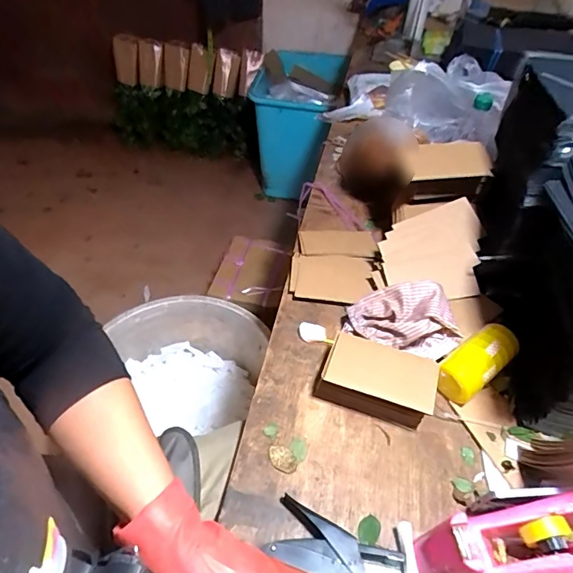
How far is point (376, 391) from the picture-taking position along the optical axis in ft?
1.833

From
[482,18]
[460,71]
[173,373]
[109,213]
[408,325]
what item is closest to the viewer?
[408,325]

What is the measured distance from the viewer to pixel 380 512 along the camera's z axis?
512 mm

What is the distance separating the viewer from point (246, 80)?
101.89 inches

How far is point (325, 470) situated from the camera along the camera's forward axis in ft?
1.792

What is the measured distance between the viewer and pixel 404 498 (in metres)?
0.524

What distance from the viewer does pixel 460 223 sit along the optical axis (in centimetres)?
76.3

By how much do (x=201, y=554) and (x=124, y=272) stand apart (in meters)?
1.881

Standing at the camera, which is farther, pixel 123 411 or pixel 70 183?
pixel 70 183

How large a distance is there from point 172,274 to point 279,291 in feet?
2.773

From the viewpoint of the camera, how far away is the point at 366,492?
52.7cm

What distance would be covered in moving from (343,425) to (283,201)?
1.786 meters

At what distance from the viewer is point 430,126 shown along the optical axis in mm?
926

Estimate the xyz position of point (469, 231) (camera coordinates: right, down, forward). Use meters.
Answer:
(0.315, -0.094, 0.758)

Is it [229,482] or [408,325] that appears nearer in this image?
[229,482]

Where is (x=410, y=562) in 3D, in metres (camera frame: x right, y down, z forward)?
(0.130, 0.289, 0.462)

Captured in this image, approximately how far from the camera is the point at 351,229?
887 millimetres

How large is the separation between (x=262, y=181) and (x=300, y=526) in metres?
2.234

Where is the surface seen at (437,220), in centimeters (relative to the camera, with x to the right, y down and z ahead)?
(26.4, -11.6, 76.8)

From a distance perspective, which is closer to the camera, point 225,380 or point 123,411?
point 123,411

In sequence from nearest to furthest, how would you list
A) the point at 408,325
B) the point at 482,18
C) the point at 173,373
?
the point at 408,325 → the point at 173,373 → the point at 482,18

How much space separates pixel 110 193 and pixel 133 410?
2.309m

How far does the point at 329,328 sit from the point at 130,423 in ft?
1.316
